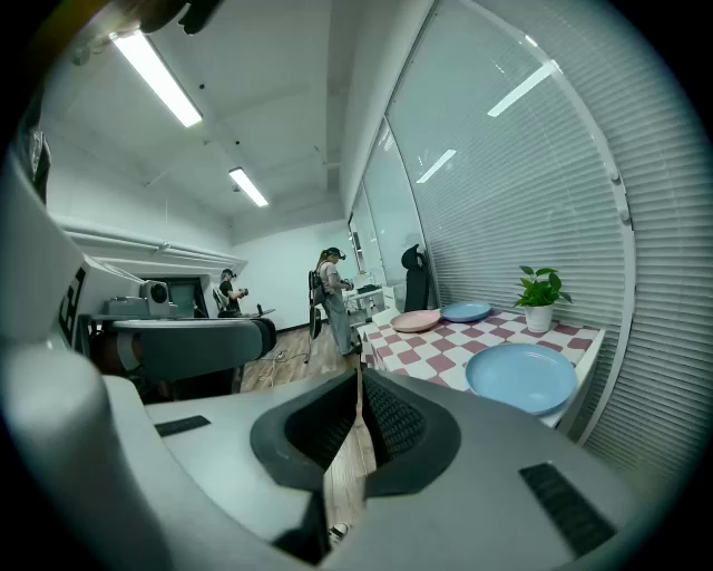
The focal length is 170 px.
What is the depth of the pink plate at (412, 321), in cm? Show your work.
Real span ≈ 23.8 cm
Edges: (391, 324), (439, 318)
Apparent span = √((439 - 391)² + (324 - 318)²) = 48 px
Distance = focal length · real span / apparent span = 170 · 23.8 / 48 = 84.3 cm
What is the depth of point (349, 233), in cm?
417.5
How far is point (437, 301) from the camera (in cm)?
121.5
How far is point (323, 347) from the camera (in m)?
2.742
